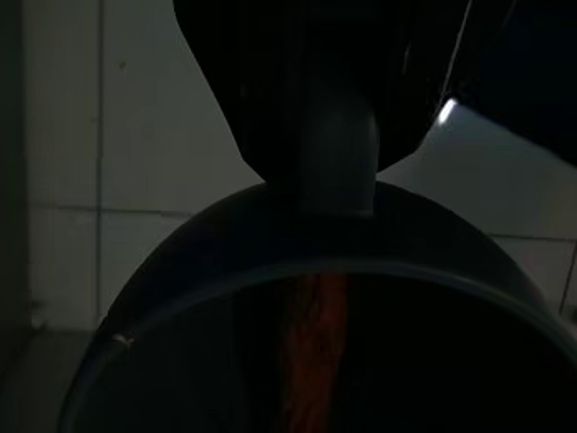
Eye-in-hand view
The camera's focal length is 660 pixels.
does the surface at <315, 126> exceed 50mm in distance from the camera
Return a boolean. true
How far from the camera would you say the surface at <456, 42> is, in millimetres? 67
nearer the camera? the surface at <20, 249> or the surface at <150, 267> surface at <150, 267>
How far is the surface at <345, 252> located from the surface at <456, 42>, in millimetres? 24
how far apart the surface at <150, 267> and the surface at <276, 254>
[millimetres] 27
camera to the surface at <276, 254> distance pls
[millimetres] 73
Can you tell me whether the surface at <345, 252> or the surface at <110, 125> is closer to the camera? surface at <345, 252>
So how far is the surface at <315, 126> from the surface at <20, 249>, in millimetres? 779
